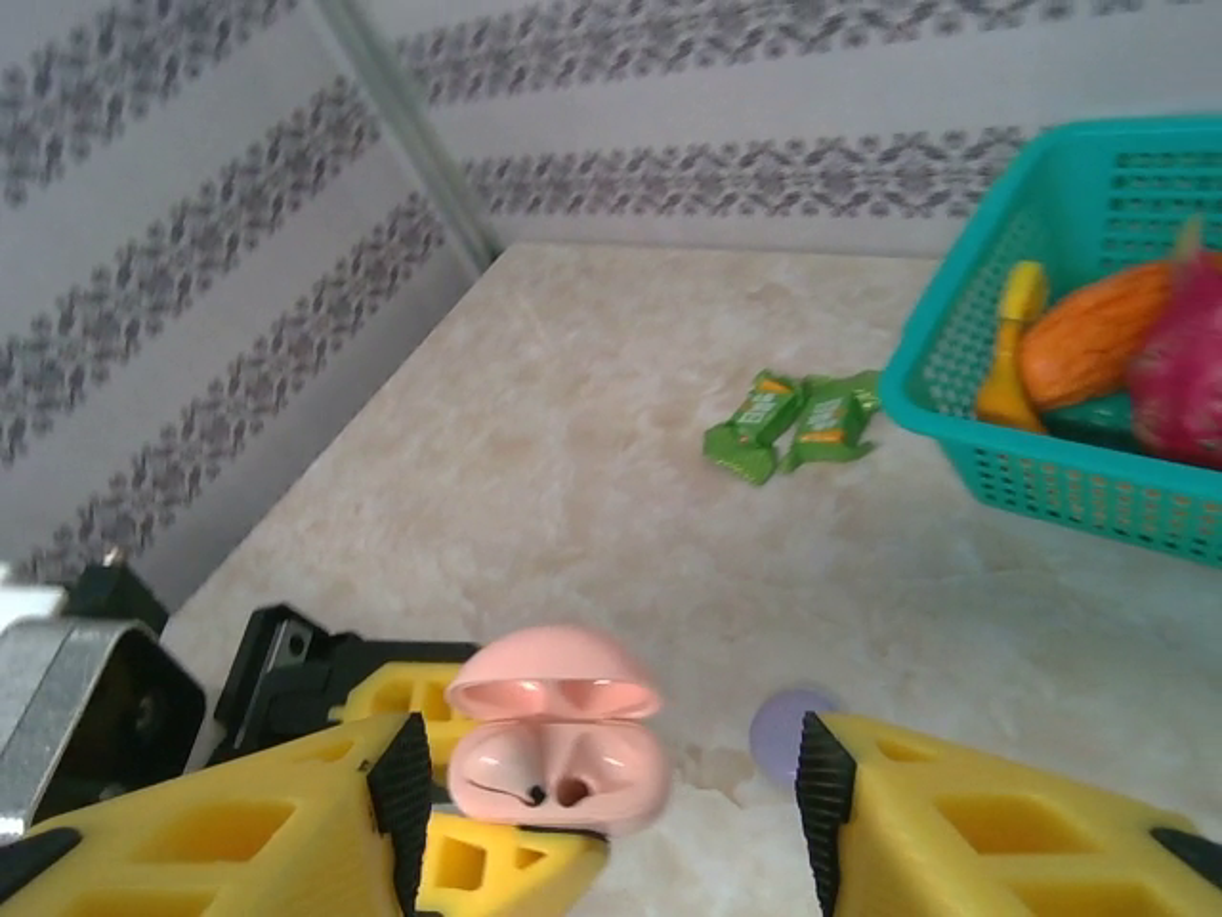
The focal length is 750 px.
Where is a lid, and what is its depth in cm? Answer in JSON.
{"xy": [558, 669], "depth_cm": 16.0}
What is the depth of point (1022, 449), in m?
0.333
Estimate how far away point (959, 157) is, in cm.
52.3
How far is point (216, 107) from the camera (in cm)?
66.2
